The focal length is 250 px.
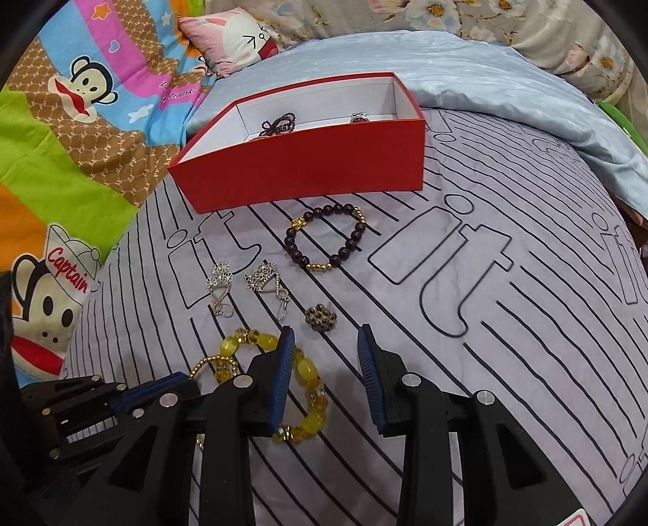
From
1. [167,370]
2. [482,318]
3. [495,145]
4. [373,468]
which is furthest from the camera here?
[495,145]

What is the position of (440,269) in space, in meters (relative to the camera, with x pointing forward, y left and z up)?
(0.152, -0.075, 0.002)

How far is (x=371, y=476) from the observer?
0.318 feet

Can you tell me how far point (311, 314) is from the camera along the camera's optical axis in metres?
0.144

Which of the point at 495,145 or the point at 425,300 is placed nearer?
the point at 425,300

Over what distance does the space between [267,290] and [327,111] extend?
10.64 inches

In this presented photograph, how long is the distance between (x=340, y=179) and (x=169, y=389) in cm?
19.5

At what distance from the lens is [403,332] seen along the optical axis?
137 millimetres

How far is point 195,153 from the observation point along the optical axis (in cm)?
22.7

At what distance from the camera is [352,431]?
0.113 metres

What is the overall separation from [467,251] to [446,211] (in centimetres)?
3.9

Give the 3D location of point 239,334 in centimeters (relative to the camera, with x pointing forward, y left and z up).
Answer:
(15.1, 5.5, -4.0)

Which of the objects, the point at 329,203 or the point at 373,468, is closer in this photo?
the point at 373,468

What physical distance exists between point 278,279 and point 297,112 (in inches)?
10.40

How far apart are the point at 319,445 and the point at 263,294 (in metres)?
0.106

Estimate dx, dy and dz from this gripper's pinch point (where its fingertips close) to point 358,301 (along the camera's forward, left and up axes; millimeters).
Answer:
(24, -19, 19)

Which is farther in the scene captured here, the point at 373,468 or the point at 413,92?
the point at 413,92

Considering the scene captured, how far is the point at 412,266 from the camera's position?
0.517ft

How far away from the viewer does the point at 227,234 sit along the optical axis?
0.697 feet

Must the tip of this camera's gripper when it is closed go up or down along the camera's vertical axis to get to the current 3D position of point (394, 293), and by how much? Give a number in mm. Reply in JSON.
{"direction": "up", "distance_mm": 23}

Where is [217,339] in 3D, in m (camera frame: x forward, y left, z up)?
(0.159, 0.075, -0.047)

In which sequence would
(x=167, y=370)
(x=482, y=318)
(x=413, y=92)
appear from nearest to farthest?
(x=482, y=318) < (x=167, y=370) < (x=413, y=92)

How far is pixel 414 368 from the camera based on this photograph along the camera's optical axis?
0.125 meters

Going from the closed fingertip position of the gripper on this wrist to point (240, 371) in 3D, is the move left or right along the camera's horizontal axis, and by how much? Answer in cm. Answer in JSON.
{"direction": "left", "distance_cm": 5.5}

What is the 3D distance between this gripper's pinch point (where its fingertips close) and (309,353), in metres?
0.020

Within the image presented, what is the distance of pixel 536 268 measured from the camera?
0.133 m

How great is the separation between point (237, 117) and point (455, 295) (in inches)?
14.02
